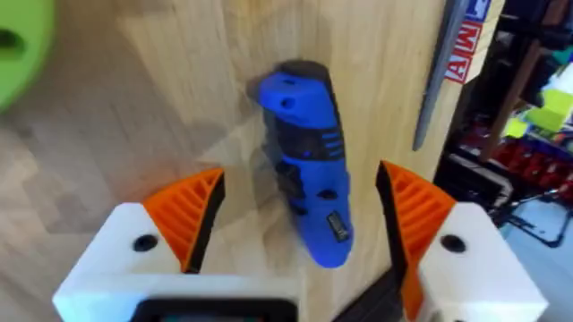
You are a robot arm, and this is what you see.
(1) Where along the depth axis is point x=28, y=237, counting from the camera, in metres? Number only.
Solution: 0.146
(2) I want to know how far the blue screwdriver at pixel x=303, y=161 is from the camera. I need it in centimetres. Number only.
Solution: 20.4
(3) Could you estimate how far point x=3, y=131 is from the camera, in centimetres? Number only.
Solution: 12.1
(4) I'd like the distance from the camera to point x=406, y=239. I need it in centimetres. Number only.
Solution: 15.0
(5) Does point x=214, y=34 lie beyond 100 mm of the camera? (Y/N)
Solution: Y
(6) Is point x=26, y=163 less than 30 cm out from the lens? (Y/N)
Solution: Y
